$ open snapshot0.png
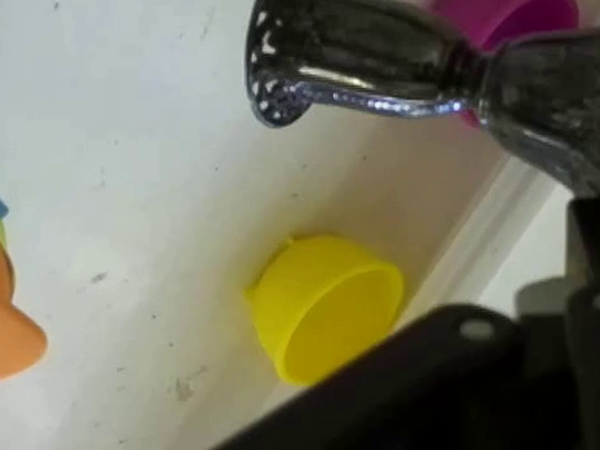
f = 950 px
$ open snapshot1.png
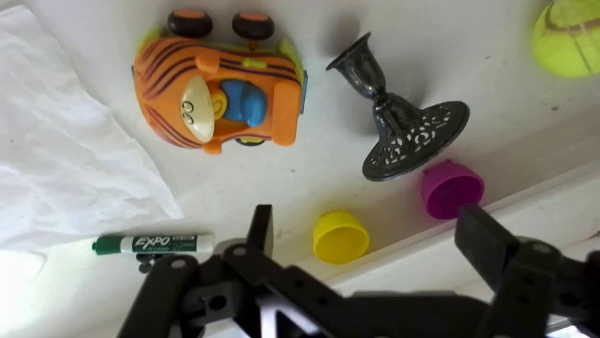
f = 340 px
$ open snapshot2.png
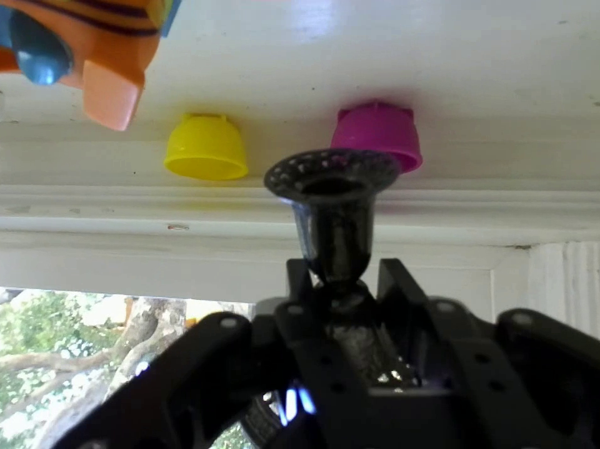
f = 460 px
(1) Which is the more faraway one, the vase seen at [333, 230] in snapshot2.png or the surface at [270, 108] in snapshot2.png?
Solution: the surface at [270, 108] in snapshot2.png
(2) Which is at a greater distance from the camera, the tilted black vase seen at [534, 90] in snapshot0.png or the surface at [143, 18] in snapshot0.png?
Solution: the surface at [143, 18] in snapshot0.png
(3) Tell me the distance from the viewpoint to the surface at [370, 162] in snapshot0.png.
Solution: approximately 15.0 inches
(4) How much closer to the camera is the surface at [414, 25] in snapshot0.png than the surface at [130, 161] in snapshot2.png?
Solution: 6.5 inches
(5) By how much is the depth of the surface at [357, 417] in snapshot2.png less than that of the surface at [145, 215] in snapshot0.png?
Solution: 9.7 inches
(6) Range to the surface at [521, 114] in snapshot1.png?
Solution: approximately 13.0 inches
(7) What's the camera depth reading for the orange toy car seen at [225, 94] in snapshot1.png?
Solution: approximately 9.4 inches
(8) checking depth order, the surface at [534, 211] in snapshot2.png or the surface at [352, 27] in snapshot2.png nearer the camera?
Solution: the surface at [352, 27] in snapshot2.png
